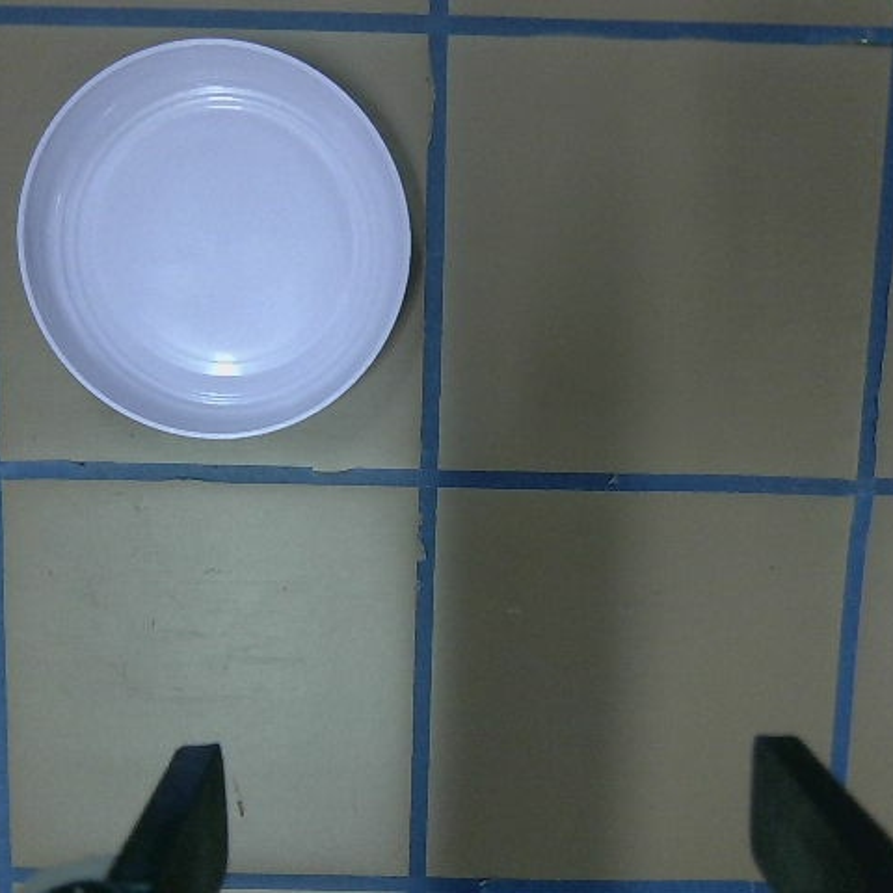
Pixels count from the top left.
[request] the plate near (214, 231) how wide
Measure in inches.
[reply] 7.9
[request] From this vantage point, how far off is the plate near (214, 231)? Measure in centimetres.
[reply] 46.2
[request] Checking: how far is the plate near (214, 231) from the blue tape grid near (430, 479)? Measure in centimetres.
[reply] 17.7
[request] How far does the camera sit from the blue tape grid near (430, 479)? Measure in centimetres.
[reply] 48.1
